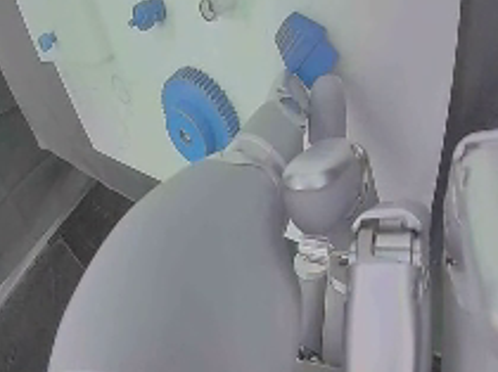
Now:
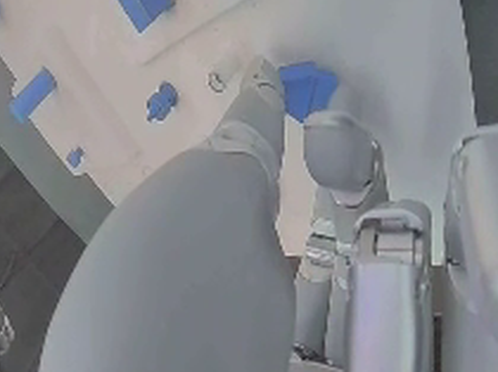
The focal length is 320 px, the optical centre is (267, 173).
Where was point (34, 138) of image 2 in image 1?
[10, 8]
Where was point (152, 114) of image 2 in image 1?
[135, 22]
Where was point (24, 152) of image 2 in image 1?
out of view
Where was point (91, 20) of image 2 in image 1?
out of view
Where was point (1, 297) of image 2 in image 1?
out of view
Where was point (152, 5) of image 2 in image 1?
out of view
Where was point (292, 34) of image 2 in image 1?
out of view
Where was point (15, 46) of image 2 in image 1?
out of view
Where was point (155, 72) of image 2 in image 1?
out of view
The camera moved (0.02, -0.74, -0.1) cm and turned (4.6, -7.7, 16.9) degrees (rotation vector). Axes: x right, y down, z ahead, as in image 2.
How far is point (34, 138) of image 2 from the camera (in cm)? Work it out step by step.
In image 1: (10, 8)
Lens distortion: too large to triangulate
Estimated depth ≈ 37.5 cm
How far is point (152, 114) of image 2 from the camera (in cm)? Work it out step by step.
In image 1: (135, 22)
Lens distortion: too large to triangulate
Estimated depth ≈ 17.7 cm
